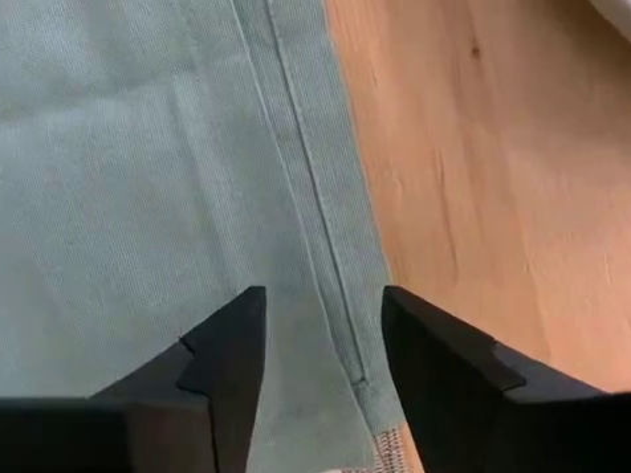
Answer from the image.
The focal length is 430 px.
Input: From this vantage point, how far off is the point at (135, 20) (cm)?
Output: 12 centimetres
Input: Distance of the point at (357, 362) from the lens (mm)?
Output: 128 millimetres
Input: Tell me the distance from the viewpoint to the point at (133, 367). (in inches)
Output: 5 inches
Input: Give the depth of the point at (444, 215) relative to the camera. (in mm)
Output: 127 millimetres
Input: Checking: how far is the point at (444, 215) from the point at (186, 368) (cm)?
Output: 9 centimetres
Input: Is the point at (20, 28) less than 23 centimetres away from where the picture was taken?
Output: yes
